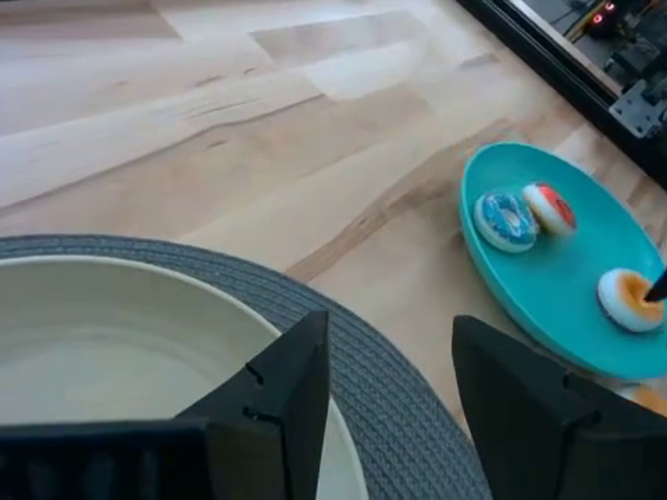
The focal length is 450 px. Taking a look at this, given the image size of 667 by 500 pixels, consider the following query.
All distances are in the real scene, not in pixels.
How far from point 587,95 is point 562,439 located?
23.95 inches

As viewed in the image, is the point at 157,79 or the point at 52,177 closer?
the point at 52,177

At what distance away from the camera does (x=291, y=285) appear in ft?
0.824

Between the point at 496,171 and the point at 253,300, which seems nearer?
the point at 253,300

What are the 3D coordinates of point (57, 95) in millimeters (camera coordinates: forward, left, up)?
(261, 155, 87)

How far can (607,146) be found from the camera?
1.776 ft

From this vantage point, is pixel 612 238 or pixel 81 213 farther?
pixel 612 238

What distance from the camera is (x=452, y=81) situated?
1.605 ft

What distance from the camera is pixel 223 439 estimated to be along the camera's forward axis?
0.037 metres

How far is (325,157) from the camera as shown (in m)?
0.331

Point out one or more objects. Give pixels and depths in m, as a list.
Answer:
- beige plate (63, 363): 0.175 m
- red mini donut (550, 209): 0.329 m

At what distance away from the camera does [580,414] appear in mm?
61

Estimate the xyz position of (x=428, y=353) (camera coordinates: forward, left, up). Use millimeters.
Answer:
(266, -57, -62)

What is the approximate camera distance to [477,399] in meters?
0.089

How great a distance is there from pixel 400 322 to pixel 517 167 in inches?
7.95

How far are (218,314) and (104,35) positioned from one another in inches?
8.88

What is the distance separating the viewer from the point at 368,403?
9.07 inches

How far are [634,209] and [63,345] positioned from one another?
0.522m
